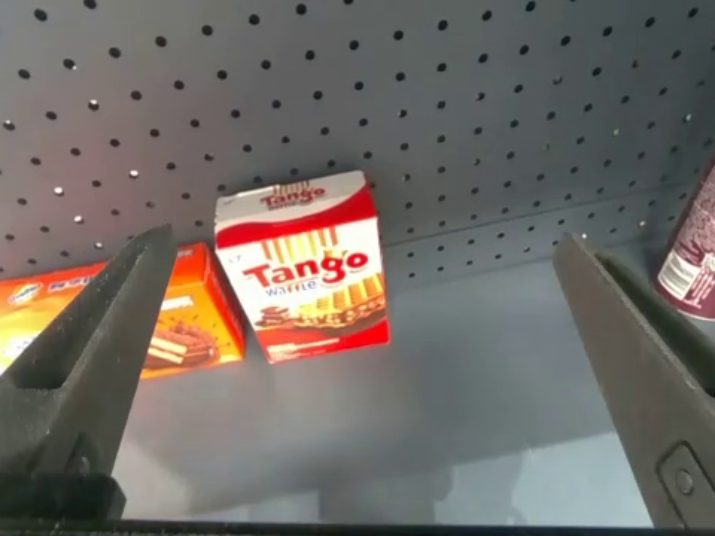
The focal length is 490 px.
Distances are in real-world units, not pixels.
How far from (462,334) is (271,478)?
0.178m

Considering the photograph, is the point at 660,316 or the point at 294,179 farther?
the point at 294,179

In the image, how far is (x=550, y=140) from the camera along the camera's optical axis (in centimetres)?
34.9

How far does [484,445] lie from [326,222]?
18.1 cm

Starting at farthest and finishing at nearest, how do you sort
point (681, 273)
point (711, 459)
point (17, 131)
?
point (681, 273) > point (17, 131) > point (711, 459)

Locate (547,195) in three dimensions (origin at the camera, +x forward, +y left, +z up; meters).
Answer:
(0.384, -0.144, 0.055)

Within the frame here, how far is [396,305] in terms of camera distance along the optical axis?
419mm

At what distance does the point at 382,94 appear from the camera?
30.2 centimetres

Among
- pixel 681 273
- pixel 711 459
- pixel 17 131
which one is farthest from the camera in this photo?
pixel 681 273

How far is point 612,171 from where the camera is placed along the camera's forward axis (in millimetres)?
378

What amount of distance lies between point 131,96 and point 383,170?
164 mm

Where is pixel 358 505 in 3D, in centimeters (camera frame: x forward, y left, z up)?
(30.9, -0.1, -15.0)

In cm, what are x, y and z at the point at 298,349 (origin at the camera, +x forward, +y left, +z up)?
(37.8, 4.5, -6.3)

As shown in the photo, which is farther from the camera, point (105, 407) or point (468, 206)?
point (468, 206)

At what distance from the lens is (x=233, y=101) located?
285 mm

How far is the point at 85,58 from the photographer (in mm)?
251

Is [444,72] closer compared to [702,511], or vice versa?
[702,511]

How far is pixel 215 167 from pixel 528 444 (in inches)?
10.70

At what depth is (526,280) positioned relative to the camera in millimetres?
425

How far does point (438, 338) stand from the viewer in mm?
392

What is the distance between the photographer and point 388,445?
334mm

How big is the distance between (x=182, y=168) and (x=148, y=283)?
22.2 centimetres

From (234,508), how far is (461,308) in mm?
227
